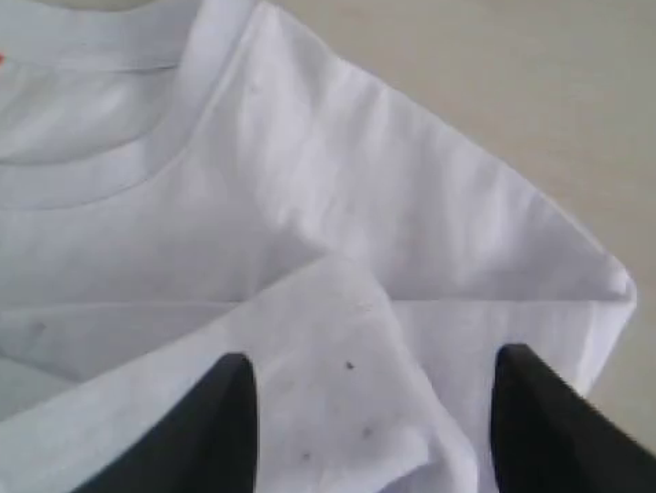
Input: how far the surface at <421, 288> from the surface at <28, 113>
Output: Around 164 mm
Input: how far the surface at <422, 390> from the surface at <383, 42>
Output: Around 117 mm
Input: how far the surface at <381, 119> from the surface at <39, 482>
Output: Around 153 mm
